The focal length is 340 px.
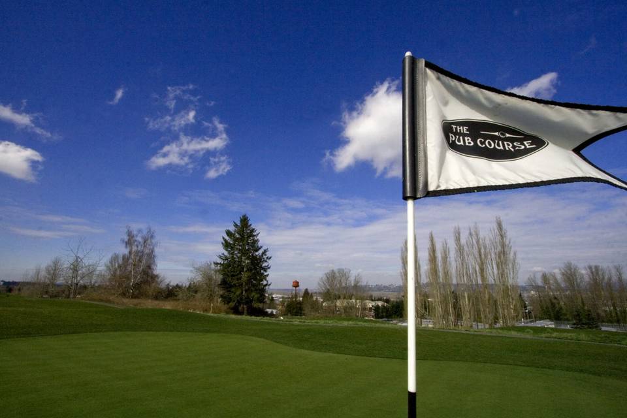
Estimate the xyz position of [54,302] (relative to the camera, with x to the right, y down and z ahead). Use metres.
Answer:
(-20.67, 7.48, 26.95)

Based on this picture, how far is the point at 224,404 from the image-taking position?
4.30 metres

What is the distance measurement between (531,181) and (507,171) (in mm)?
178

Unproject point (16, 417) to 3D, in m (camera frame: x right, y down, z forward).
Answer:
(-3.22, 2.25, 3.66)

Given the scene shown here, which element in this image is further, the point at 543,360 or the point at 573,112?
the point at 543,360

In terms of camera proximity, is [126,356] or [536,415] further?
[126,356]

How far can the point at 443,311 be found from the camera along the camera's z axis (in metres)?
31.9

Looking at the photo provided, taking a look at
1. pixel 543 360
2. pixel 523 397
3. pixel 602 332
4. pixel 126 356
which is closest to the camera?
pixel 523 397

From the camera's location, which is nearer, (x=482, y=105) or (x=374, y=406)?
(x=482, y=105)

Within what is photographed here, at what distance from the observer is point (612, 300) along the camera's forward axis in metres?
40.7

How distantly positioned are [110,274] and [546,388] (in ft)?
171

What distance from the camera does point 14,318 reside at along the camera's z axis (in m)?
15.2

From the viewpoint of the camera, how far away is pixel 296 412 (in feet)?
13.3

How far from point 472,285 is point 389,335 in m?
20.1

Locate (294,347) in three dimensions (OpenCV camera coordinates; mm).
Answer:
(-614, 4578, 11141)

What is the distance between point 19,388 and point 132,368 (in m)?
1.85

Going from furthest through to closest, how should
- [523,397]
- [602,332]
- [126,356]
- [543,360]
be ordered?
[602,332] → [543,360] → [126,356] → [523,397]

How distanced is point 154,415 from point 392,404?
9.58 ft

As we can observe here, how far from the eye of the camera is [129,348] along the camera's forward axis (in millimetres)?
8609

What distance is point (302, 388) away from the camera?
5234mm

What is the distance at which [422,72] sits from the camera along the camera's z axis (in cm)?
257

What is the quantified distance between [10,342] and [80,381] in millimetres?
6421

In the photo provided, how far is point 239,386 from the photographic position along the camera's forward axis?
5.20 metres
